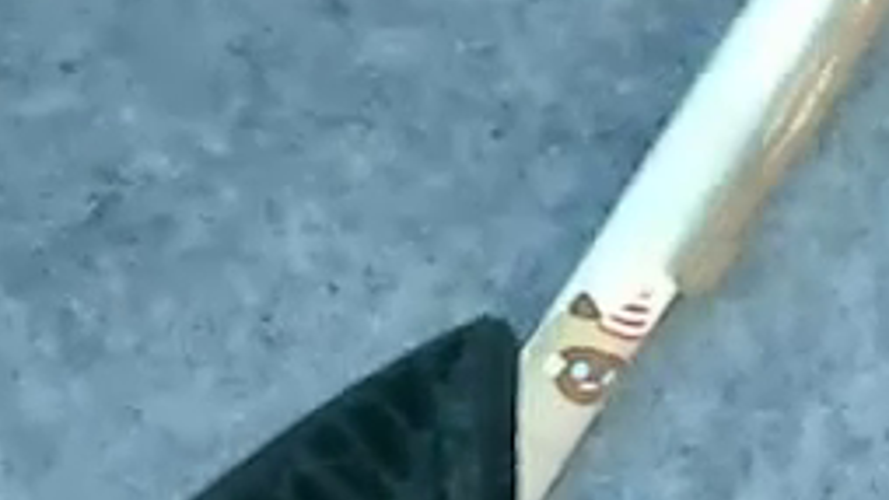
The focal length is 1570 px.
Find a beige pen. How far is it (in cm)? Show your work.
Location: (785, 57)
Edge pixels: (674, 112), (780, 180)
Span in the image = √((780 − 674)² + (180 − 112)²) = 126 px
Actual span ≈ 1.4 cm
Depth = focal length × actual span ÷ span in the image = 1570 × 1.4 ÷ 126 = 17.4 cm
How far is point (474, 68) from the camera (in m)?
0.178
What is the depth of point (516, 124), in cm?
18.0
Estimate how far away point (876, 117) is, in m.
0.176
